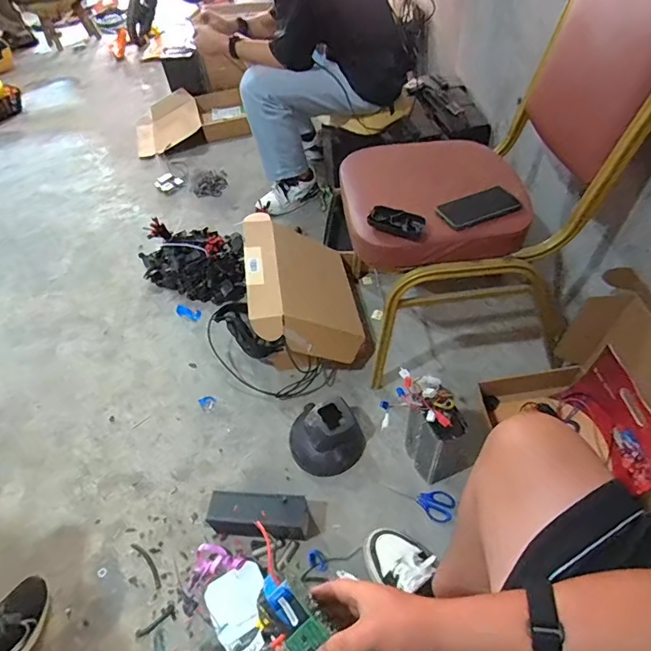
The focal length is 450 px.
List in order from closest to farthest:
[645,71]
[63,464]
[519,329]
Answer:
[645,71] → [63,464] → [519,329]

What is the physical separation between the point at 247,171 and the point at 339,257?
0.866 m

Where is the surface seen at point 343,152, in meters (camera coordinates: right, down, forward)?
(0.068, -0.646, 1.690)

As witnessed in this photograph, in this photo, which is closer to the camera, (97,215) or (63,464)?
(63,464)

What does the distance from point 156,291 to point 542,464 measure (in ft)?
4.313

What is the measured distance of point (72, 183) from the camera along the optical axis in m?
2.075

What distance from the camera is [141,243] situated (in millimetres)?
1673

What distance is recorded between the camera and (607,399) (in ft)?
3.327

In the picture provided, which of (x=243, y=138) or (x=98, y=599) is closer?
(x=98, y=599)

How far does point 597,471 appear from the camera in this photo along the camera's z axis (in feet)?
1.644

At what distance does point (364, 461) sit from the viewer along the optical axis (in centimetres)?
107.2

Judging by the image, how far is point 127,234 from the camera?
5.623 feet

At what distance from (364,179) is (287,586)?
1.128 m

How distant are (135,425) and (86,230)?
962 mm

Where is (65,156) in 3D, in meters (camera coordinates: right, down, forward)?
(-1.295, -0.840, 2.253)

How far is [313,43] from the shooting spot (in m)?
1.488

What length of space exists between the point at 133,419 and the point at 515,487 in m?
1.002

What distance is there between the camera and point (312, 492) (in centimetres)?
104.9

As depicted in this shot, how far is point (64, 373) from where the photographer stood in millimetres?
1319

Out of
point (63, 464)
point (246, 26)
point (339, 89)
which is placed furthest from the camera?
point (246, 26)

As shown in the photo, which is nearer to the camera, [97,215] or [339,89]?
[339,89]

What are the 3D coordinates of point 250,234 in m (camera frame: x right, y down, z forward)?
(-0.210, -0.255, 1.266)

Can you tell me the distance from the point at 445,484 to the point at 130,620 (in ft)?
2.317
